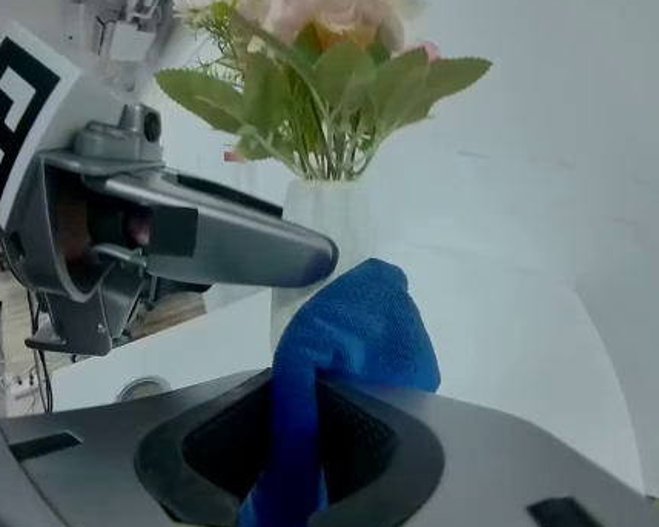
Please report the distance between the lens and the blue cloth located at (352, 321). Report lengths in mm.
107

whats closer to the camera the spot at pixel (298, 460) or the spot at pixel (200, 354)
spot at pixel (298, 460)

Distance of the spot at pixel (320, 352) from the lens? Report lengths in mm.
100

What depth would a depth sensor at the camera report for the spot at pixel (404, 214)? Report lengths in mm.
773

